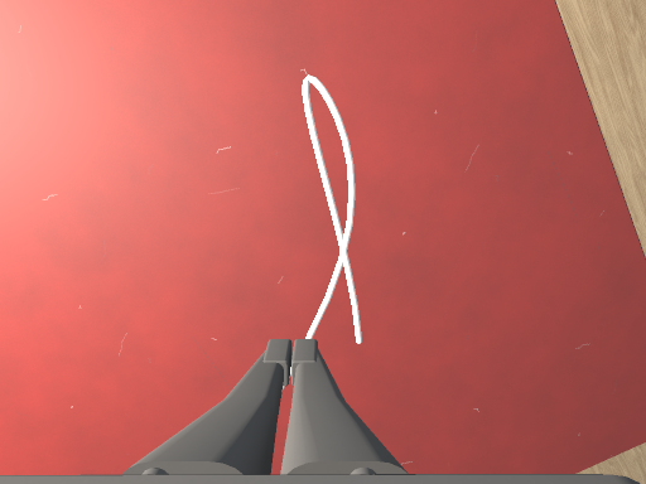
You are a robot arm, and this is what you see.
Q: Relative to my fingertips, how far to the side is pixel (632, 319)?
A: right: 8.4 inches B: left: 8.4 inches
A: A
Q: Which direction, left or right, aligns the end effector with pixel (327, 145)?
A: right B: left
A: A
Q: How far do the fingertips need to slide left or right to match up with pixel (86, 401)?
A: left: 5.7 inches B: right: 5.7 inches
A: A
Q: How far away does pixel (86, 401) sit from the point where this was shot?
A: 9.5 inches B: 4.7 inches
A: A
